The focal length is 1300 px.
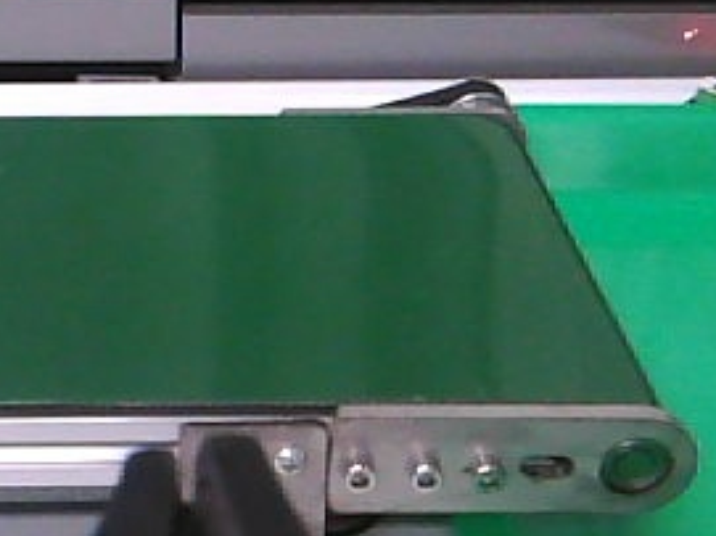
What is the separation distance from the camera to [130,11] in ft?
1.923

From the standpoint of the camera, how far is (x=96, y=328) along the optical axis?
0.314 metres

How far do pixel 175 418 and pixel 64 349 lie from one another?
0.035 metres

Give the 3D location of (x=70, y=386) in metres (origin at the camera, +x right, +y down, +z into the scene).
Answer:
(-0.066, 0.027, 0.294)

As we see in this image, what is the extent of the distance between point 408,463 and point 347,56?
0.351 m

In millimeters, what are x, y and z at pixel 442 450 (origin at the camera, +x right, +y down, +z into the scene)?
(18, 40, 298)

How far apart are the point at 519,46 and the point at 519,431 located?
35.9 cm

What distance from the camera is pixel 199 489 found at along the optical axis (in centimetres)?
10.3

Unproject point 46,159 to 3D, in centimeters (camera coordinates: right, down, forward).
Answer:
(-9.4, -3.3, 38.5)

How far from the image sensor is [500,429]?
29.8 centimetres

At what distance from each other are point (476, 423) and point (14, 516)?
134mm

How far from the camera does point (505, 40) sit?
624mm

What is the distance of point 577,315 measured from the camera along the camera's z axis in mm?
335

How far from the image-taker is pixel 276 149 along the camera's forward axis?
15.82 inches

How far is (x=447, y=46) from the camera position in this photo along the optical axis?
2.038ft

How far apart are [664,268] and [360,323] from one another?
0.196 m

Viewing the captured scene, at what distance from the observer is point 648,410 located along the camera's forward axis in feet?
0.997
